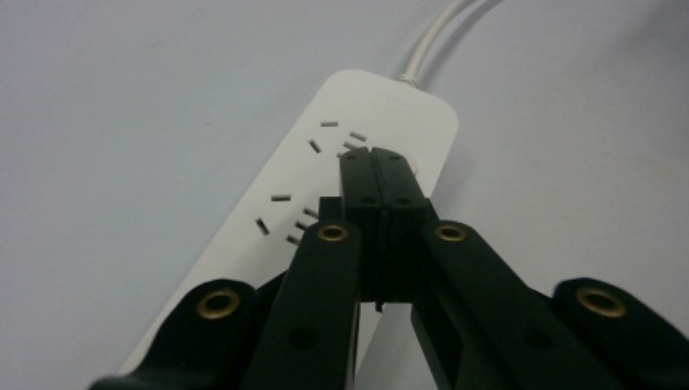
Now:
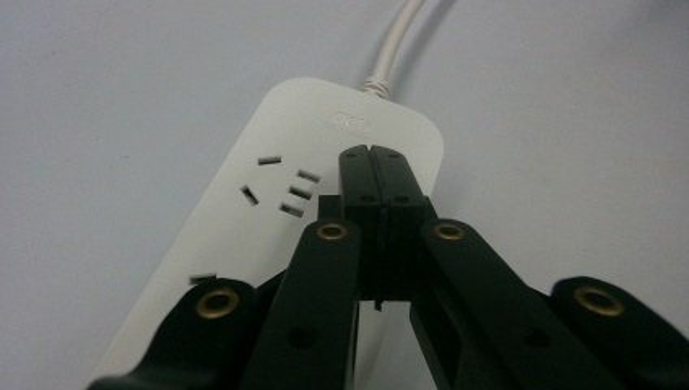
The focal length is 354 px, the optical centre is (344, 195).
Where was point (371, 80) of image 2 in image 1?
[404, 76]
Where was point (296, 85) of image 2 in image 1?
[348, 75]
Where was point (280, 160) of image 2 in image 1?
[337, 124]
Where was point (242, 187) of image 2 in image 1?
[307, 142]
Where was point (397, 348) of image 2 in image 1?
hidden
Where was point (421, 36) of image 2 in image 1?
[444, 51]
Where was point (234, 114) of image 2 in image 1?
[291, 99]
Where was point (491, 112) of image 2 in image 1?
[497, 113]
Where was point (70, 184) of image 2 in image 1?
[162, 141]
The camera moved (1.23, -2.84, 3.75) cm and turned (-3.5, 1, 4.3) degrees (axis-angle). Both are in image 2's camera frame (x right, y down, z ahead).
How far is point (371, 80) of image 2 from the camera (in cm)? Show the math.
Match in image 1: (404, 76)
Lens distortion: small
Without the rotation = (404, 76) rotated by (3.5, -1, -4.3) degrees = (389, 48)
Shift in y = 48 - 80 = -32 px
Pixels from centre = 48 - 195 = -147 px
Depth = (focal length * move down - pixels from centre * move ahead) / shift = (354 * (-2.84) - (-147) * 3.75) / (-32) = (-1005.36 - (-551.25)) / (-32) = -454.11 / (-32) = 14.2 cm
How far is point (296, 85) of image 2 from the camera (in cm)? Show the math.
Match in image 1: (348, 75)
Lens distortion: small
Without the rotation = (348, 75) rotated by (3.5, -1, -4.3) degrees = (332, 51)
Shift in x = 332 - 296 = 36 px
Pixels from centre = 332 - 344 = -12 px
Depth = (focal length * move right - pixels from centre * move ahead) / shift = (354 * 1.23 - (-12) * 3.75) / 36 = (435.42 - (-45)) / 36 = 480.42 / 36 = 13.3 cm
